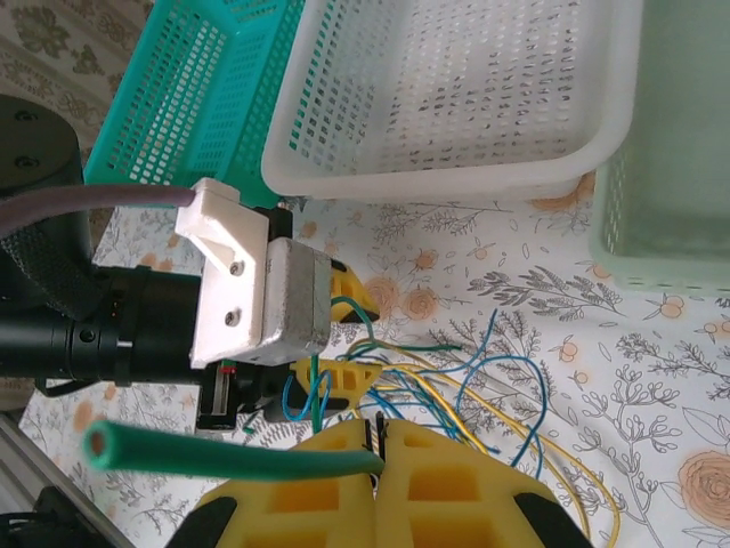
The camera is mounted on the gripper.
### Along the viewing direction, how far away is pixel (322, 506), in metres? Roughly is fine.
0.07

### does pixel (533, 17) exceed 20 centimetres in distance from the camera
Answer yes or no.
yes

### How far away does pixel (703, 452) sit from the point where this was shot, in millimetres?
254

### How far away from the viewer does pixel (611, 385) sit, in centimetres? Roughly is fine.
29

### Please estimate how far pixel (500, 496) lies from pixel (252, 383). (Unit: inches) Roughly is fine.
6

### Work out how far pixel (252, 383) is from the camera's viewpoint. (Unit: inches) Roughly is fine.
8

